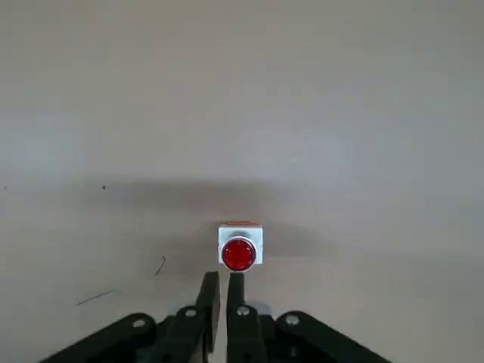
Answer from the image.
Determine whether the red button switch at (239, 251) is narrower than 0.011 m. No
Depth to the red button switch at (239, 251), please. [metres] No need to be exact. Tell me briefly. 0.21 m, roughly.
